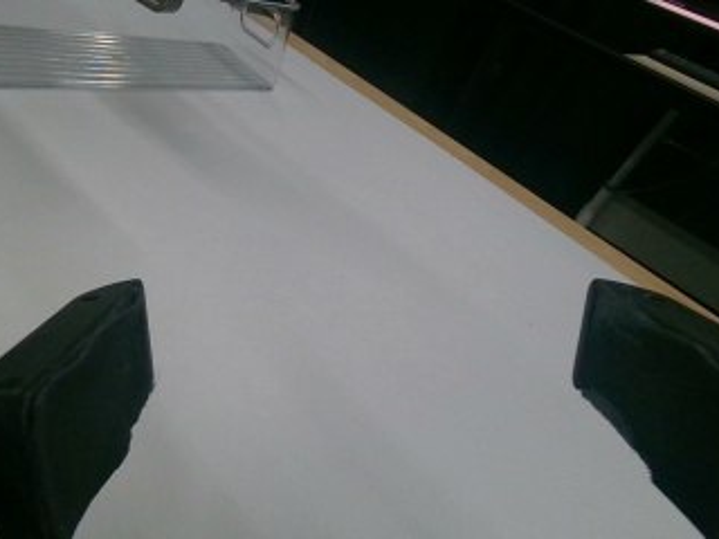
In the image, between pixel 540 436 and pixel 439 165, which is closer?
pixel 540 436

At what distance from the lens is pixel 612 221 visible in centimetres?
166.7

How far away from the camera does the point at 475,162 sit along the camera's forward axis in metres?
0.55

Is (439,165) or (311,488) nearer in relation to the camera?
(311,488)

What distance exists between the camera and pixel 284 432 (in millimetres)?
185

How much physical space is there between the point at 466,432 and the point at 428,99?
1.50 meters

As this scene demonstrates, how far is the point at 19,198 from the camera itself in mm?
220

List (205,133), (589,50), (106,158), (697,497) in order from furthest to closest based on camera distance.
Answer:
1. (589,50)
2. (205,133)
3. (106,158)
4. (697,497)

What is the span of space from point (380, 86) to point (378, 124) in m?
1.23

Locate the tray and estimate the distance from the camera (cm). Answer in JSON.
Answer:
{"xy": [95, 52], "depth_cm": 35.5}

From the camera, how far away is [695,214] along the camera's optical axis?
1613 millimetres

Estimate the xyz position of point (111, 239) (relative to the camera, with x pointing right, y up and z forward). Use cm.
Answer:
(-11.9, 1.5, 22.4)

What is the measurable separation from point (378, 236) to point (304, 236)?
0.05 metres

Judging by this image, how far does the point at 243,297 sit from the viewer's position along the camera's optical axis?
23.0 cm

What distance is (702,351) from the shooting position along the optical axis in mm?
71

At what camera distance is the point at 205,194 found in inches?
10.98

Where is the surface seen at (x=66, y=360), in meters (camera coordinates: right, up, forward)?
(-0.040, -0.012, 0.062)

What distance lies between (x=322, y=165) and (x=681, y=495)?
1.036ft
